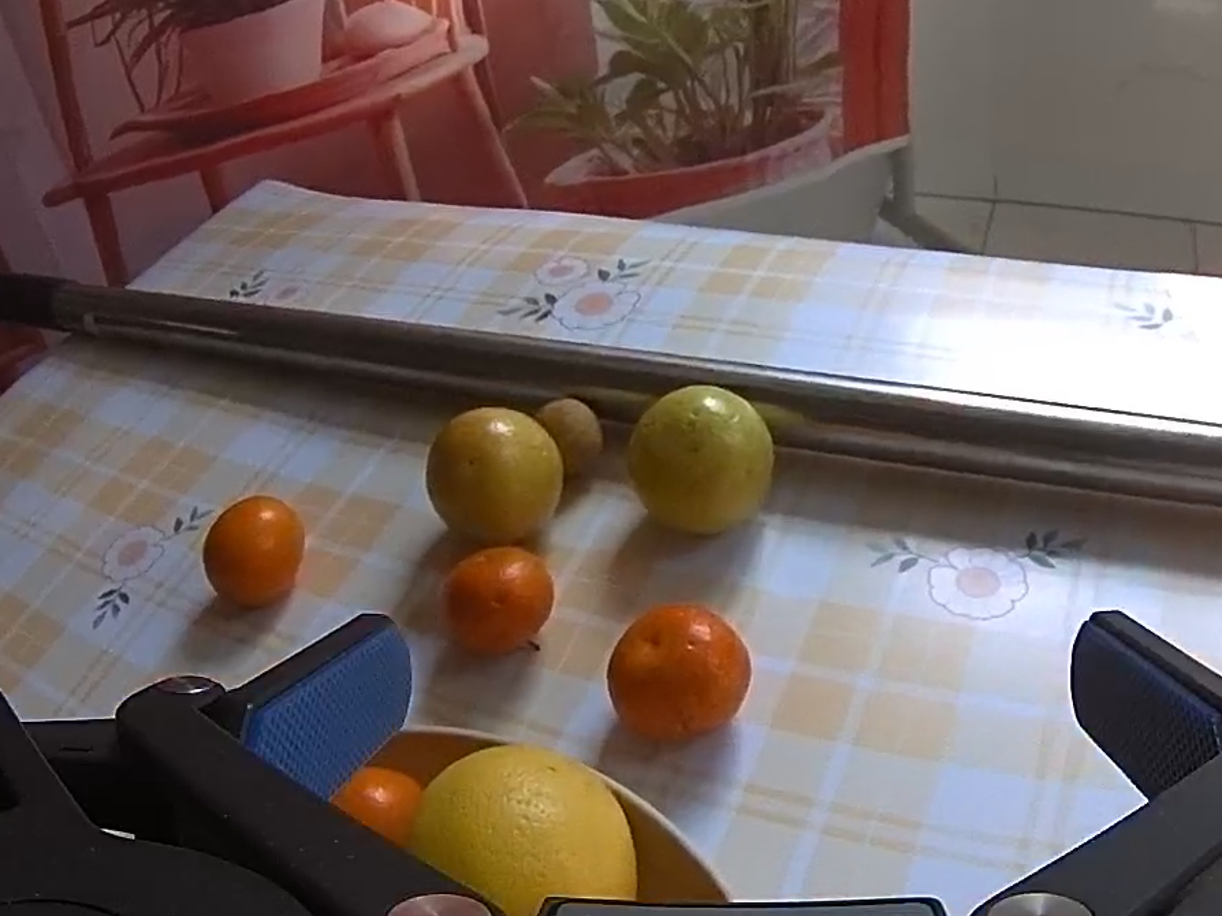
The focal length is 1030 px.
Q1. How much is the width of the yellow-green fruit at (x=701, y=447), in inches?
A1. 1.8 in.

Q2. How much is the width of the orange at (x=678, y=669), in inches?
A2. 1.5 in.

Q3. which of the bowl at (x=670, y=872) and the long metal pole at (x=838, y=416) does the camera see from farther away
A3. The long metal pole.

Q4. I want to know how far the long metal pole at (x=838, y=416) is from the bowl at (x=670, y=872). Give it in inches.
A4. 6.8 in.

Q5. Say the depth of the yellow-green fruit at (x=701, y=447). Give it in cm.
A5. 31.8 cm.

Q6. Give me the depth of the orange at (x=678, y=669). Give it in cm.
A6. 26.0 cm.

